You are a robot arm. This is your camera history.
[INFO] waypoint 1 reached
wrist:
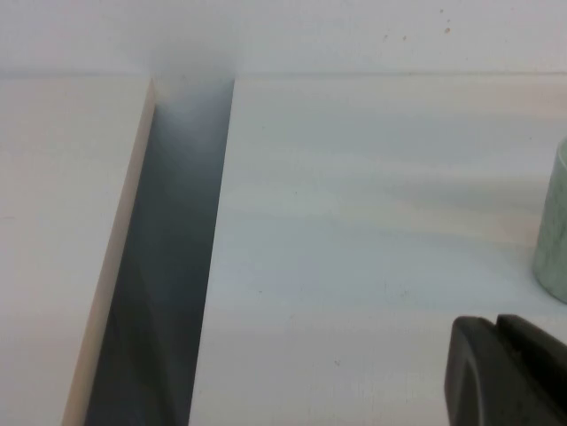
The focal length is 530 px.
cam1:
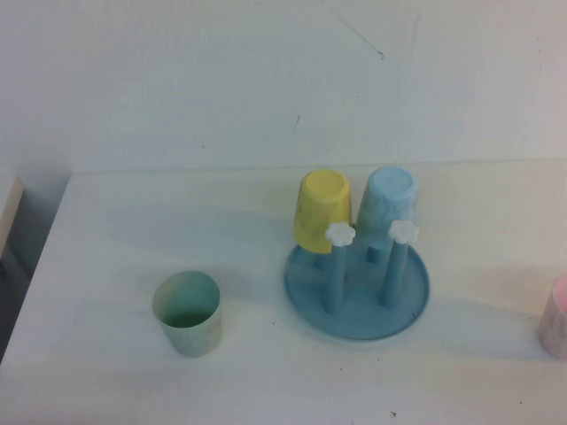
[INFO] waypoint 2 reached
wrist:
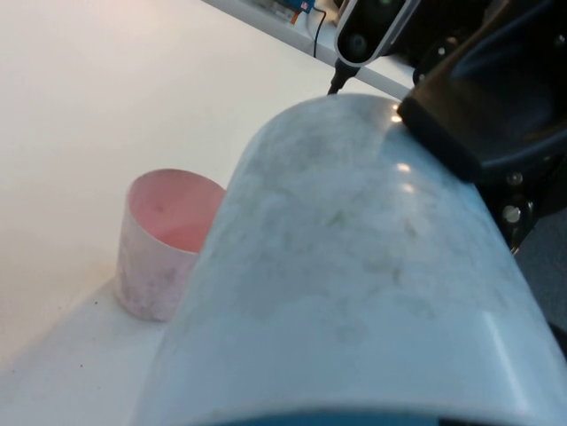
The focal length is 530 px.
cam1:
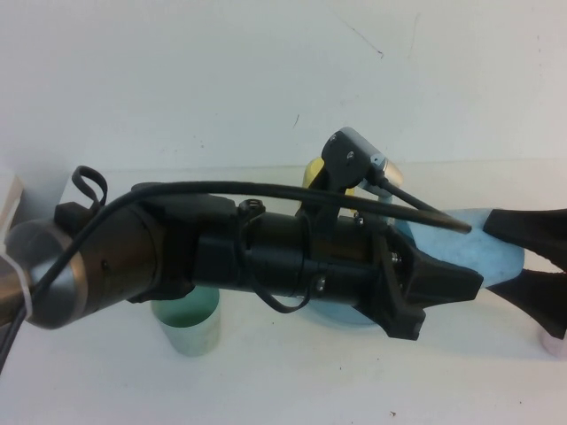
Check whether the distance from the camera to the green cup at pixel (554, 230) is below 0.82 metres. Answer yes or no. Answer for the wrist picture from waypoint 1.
Yes.

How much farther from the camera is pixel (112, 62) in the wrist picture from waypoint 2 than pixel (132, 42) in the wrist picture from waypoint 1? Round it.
0.08 metres.

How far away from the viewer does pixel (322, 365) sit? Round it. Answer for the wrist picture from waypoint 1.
0.34 metres.

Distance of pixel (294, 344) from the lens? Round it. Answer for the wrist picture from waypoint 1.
0.35 metres.

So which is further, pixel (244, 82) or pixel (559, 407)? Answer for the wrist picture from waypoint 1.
Pixel (244, 82).

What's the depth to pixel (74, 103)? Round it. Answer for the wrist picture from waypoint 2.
0.51 metres.

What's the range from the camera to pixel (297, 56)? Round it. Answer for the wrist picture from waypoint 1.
0.52 metres.

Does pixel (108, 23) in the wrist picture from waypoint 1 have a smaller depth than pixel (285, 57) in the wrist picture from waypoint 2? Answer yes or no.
Yes.

